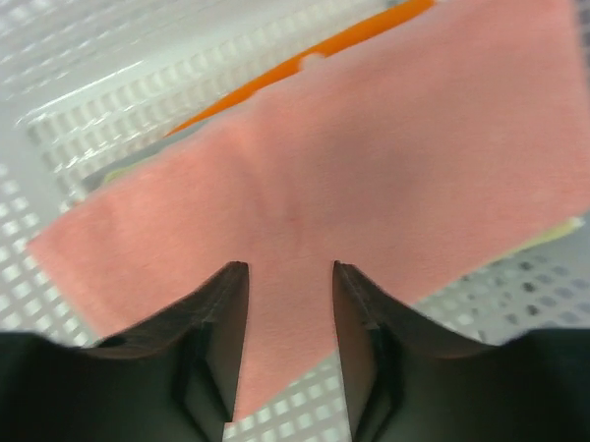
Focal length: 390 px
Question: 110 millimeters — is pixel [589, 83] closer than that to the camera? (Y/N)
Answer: N

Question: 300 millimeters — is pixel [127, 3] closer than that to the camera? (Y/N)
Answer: Y

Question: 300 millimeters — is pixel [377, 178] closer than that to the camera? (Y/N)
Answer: Y

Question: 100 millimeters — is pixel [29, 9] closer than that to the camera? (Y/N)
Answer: N

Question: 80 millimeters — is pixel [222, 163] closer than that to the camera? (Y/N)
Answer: N

